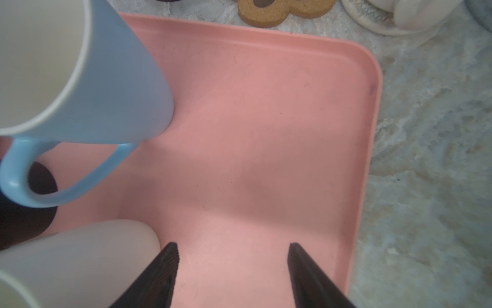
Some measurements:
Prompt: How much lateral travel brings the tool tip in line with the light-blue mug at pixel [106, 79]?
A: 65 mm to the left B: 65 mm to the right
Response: A: 65 mm to the left

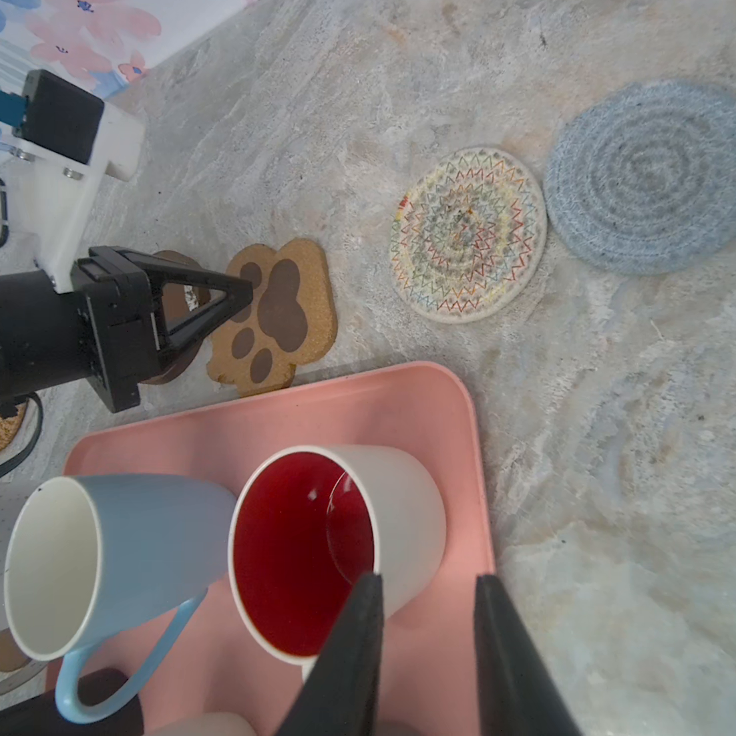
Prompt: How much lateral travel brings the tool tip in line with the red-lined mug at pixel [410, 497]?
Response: 13 mm to the left

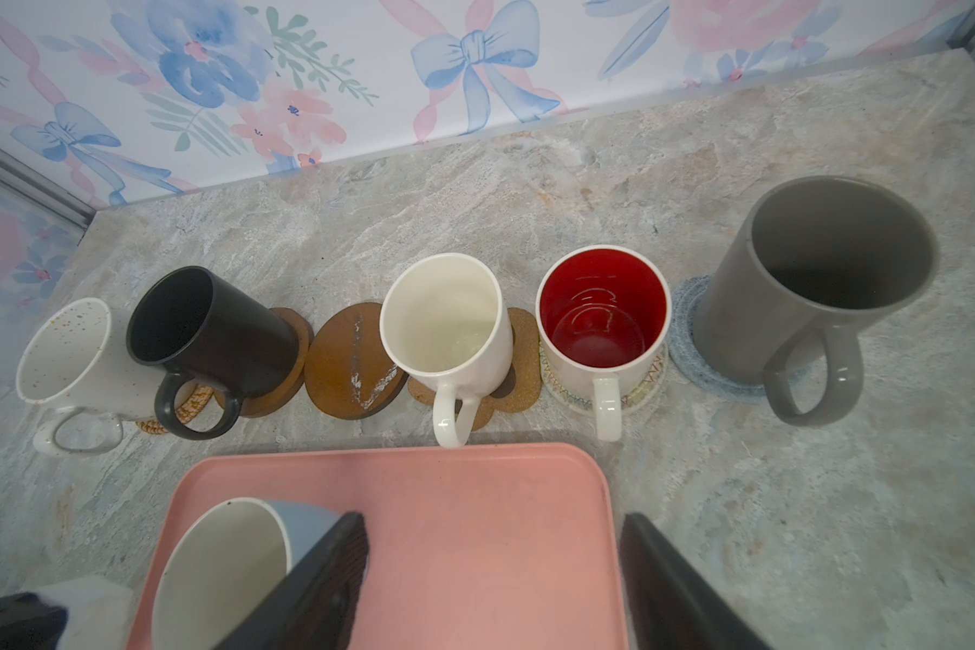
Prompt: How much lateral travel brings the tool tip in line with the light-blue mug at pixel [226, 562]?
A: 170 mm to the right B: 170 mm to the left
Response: B: 170 mm to the left

